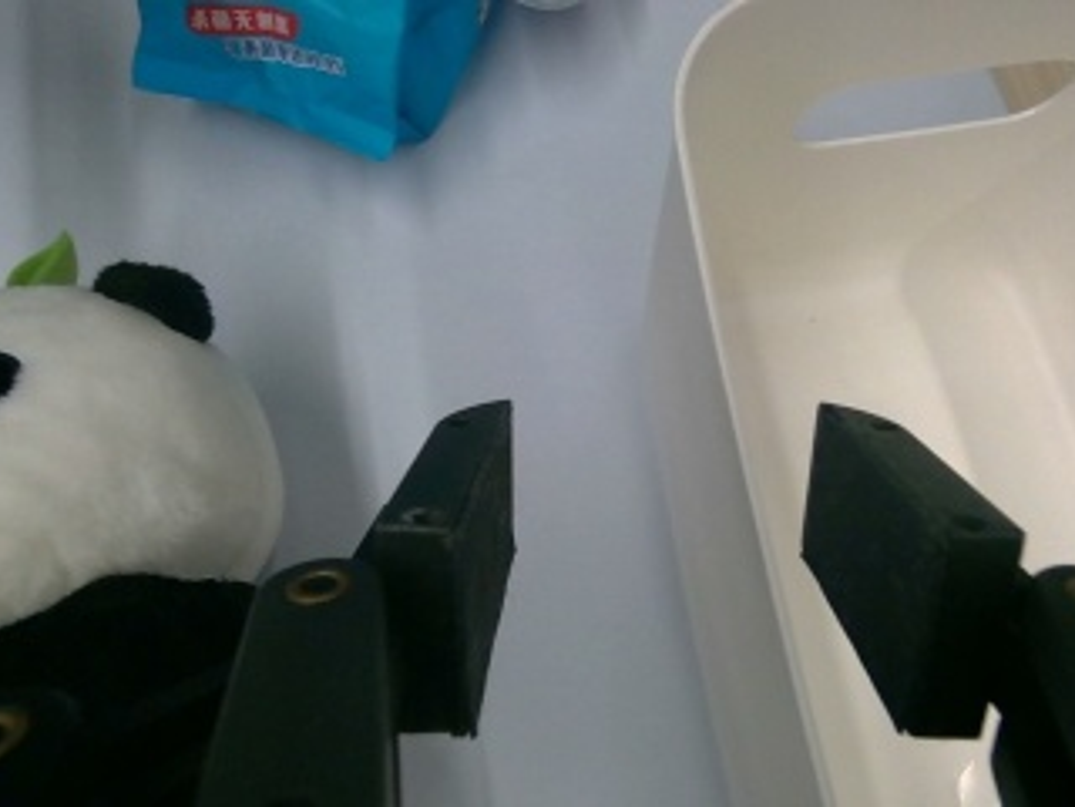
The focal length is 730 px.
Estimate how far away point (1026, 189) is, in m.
0.257
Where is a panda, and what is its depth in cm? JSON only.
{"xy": [85, 492], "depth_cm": 17.3}
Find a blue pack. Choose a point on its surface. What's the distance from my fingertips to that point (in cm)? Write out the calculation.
Where the fingertips would meet: at (648, 446), depth ≈ 11.2 cm
Blue pack: at (347, 68), depth ≈ 26.3 cm
Forward = object depth − fingertip depth = 26.3 − 11.2 = 15.1 cm
Right of the fingertips ≈ -9.7 cm
Down from the fingertips ≈ -12.8 cm
Distance = √(forward² + right² + down²) = √(15.1² + (-9.7)² + (-12.8)²) = 22.0 cm
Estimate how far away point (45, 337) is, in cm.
18.8
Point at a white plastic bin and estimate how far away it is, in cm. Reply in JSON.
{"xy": [1012, 280], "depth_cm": 28.7}
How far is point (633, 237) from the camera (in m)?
0.305
